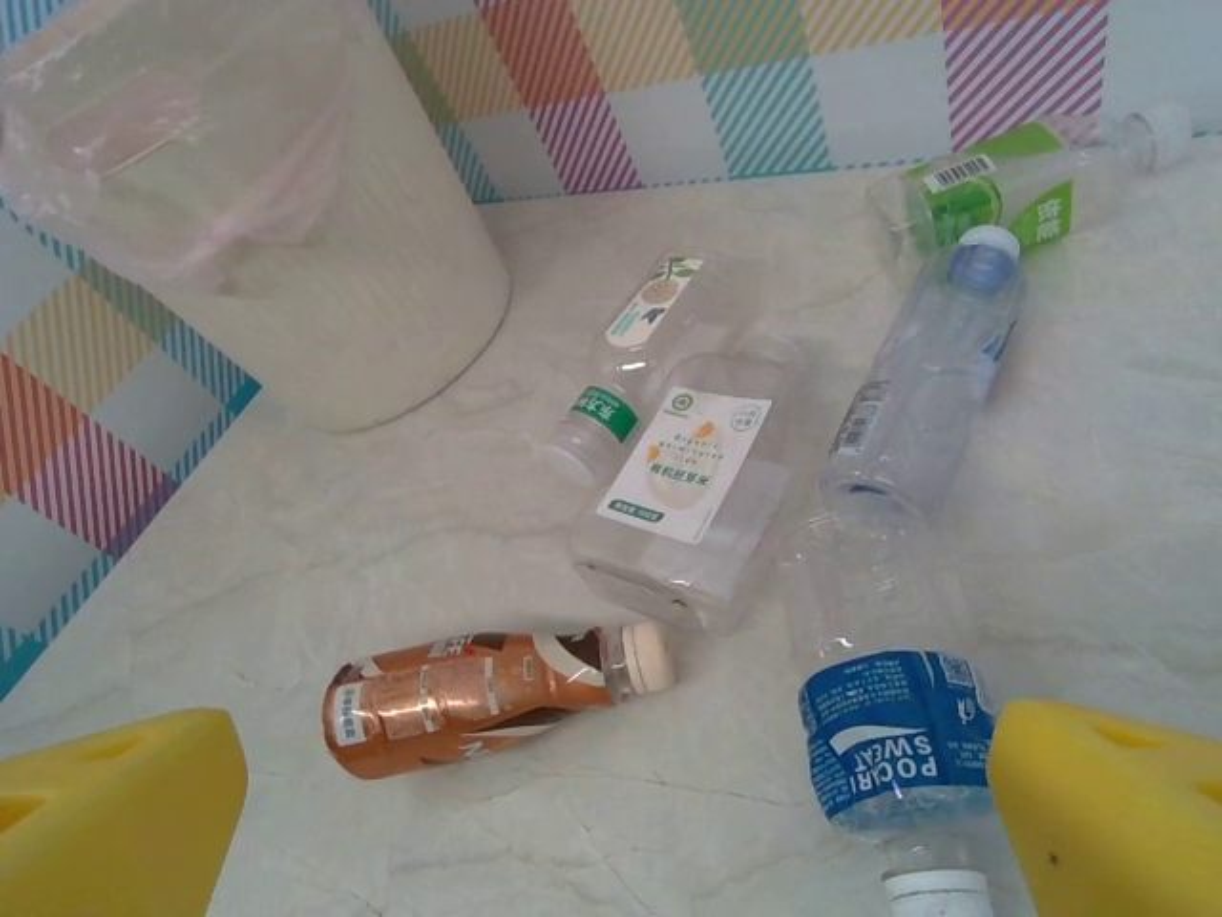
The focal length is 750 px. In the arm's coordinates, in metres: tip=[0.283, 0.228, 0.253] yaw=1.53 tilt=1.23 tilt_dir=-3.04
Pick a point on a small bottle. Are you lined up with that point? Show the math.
Small bottle: pixel (621, 365)
Going straight down, the gripper lands: below the picture
Error right in the picture ≈ -0.064 m
Error up in the picture ≈ 0.302 m
Picture right, in the arm's axes = (cos(yaw), sin(yaw)) = (cos(1.53), sin(1.53)) = (0.041, 0.999)
Picture up, in the arm's axes = (-sin(yaw), cos(yaw)) = (-0.999, 0.041)
Move = error right · picture right + error up · picture up = -0.064 · (0.041, 0.999) + 0.302 · (-0.999, 0.041) = (-0.304, -0.052) m
New position = tip + move = (0.283, 0.228) + (-0.304, -0.052) = (-0.021, 0.176) m
Distance to move = √((-0.304)² + (-0.052)²) = 0.308 m
Lined up (within 0.02 m)? 0.308 ≥ 0.02, so no
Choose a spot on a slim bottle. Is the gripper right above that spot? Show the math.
Slim bottle: pixel (936, 373)
Going straight down, the gripper lands: below the picture
Error right in the picture ≈ 0.091 m
Error up in the picture ≈ 0.231 m
Picture right, in the arm's axes = (cos(yaw), sin(yaw)) = (cos(1.53), sin(1.53)) = (0.041, 0.999)
Picture up, in the arm's axes = (-sin(yaw), cos(yaw)) = (-0.999, 0.041)
Move = error right · picture right + error up · picture up = 0.091 · (0.041, 0.999) + 0.231 · (-0.999, 0.041) = (-0.227, 0.100) m
New position = tip + move = (0.283, 0.228) + (-0.227, 0.100) = (0.056, 0.328) m
Distance to move = √((-0.227)² + 0.100²) = 0.248 m
Lined up (within 0.02 m)? 0.248 ≥ 0.02, so no
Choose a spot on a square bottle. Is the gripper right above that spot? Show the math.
Square bottle: pixel (697, 480)
Going straight down, the gripper lands: below the picture
Error right in the picture ≈ -0.028 m
Error up in the picture ≈ 0.203 m
Picture right, in the arm's axes = (cos(yaw), sin(yaw)) = (cos(1.53), sin(1.53)) = (0.041, 0.999)
Picture up, in the arm's axes = (-sin(yaw), cos(yaw)) = (-0.999, 0.041)
Move = error right · picture right + error up · picture up = -0.028 · (0.041, 0.999) + 0.203 · (-0.999, 0.041) = (-0.204, -0.020) m
New position = tip + move = (0.283, 0.228) + (-0.204, -0.020) = (0.079, 0.208) m
Distance to move = √((-0.204)² + (-0.020)²) = 0.205 m
Lined up (within 0.02 m)? 0.205 ≥ 0.02, so no
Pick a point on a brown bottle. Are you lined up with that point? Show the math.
Brown bottle: pixel (480, 690)
Going straight down, the gripper lands: below the picture
Error right in the picture ≈ -0.140 m
Error up in the picture ≈ 0.116 m
Picture right, in the arm's axes = (cos(yaw), sin(yaw)) = (cos(1.53), sin(1.53)) = (0.041, 0.999)
Picture up, in the arm's axes = (-sin(yaw), cos(yaw)) = (-0.999, 0.041)
Move = error right · picture right + error up · picture up = -0.140 · (0.041, 0.999) + 0.116 · (-0.999, 0.041) = (-0.122, -0.135) m
New position = tip + move = (0.283, 0.228) + (-0.122, -0.135) = (0.161, 0.093) m
Distance to move = √((-0.122)² + (-0.135)²) = 0.182 m
Lined up (within 0.02 m)? 0.182 ≥ 0.02, so no
